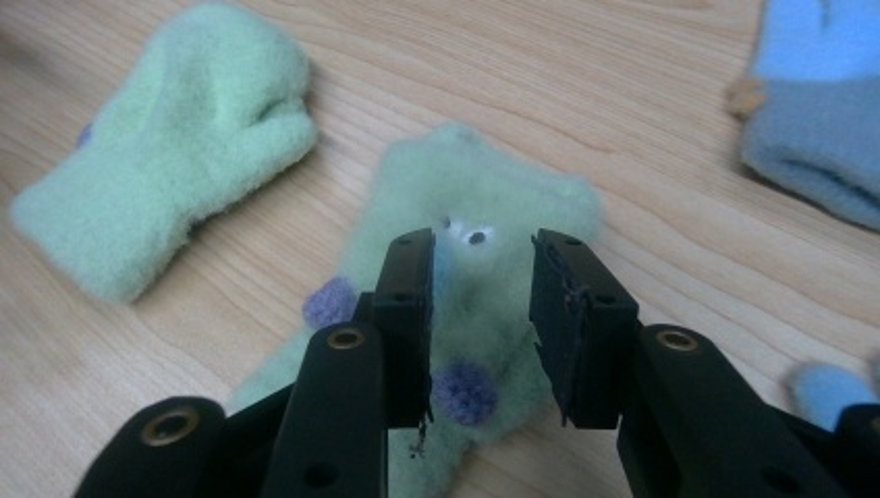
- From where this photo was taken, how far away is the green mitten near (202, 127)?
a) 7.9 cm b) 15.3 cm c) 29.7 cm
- b)
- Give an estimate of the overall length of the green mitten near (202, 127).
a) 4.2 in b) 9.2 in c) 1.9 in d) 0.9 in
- a)
